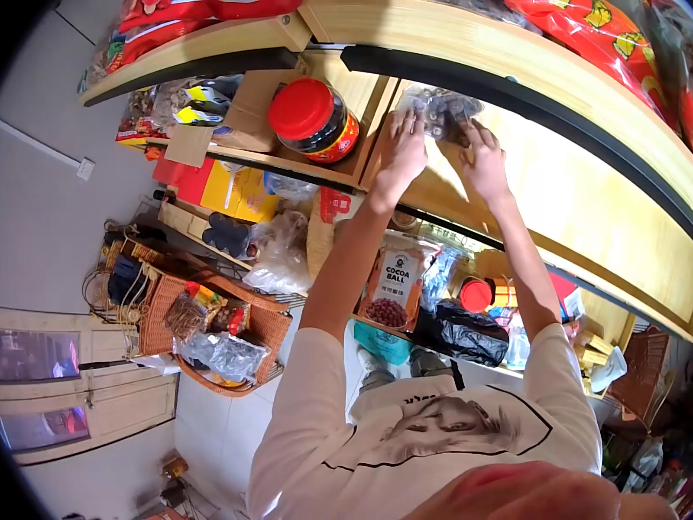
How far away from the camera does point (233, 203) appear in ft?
2.516

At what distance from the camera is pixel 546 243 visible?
453mm

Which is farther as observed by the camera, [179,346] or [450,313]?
[179,346]

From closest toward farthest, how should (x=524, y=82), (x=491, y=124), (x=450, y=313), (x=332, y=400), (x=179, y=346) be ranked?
(x=524, y=82) → (x=332, y=400) → (x=491, y=124) → (x=450, y=313) → (x=179, y=346)

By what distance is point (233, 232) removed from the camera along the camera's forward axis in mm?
904

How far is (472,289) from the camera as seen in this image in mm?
698

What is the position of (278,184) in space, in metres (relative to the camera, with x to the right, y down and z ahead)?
(-0.233, -0.256, 0.857)

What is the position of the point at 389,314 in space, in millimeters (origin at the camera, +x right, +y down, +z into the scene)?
(132, 171, 812)

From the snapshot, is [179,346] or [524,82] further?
[179,346]

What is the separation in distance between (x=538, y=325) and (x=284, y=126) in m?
0.548

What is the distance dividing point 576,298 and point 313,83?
3.532ft

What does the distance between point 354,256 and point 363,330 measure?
1.144 m

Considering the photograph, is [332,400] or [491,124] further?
[491,124]

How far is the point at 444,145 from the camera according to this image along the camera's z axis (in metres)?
0.495

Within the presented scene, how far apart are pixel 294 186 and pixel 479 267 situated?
68.8cm

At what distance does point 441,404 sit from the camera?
39.7 centimetres

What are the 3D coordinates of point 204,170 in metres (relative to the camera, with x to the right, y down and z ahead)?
(-0.516, -0.317, 0.821)

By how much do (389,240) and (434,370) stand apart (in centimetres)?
44.5

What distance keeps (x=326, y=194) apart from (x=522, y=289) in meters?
0.652

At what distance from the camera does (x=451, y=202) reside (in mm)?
505

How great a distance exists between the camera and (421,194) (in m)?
0.531

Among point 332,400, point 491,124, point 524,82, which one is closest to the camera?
point 524,82

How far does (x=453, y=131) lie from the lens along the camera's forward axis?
0.478 metres
